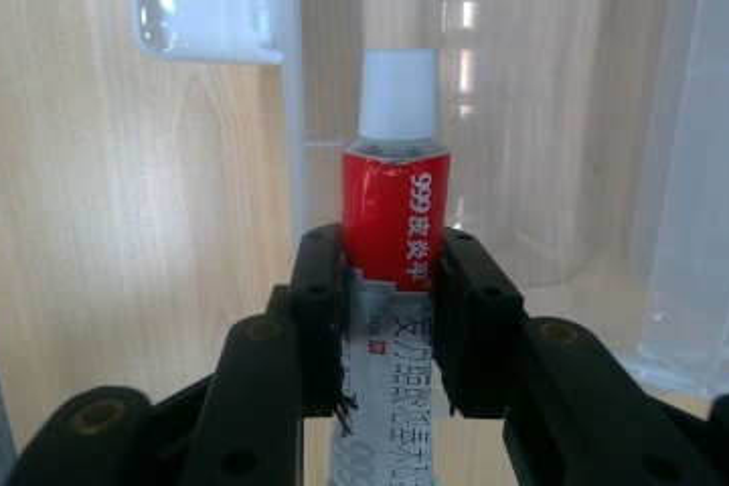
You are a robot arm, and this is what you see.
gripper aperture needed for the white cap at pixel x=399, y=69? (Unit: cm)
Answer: 1.4 centimeters
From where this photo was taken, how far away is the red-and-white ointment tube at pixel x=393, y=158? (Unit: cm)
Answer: 8.2 centimeters
